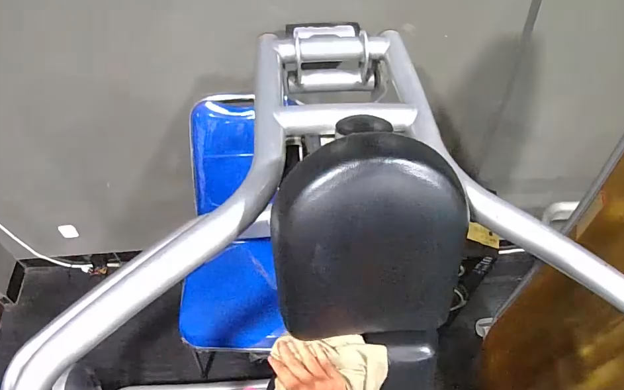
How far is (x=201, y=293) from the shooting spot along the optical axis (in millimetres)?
1030

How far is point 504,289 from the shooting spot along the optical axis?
5.366ft

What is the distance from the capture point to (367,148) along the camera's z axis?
47.6cm

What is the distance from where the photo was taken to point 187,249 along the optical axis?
0.505m

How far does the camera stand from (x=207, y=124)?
1.141m

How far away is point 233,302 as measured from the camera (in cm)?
102.0

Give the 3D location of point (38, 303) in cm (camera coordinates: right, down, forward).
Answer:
(-130.6, 45.8, 156.2)

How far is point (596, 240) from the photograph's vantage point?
821 mm

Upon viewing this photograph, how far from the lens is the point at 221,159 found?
121.8 centimetres

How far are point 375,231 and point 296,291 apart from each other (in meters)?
0.125

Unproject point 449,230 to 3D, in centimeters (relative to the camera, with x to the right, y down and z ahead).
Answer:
(16.3, 3.8, 46.0)

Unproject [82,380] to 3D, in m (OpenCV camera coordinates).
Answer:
(-0.687, 0.523, 0.974)

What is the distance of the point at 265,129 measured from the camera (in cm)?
61.7
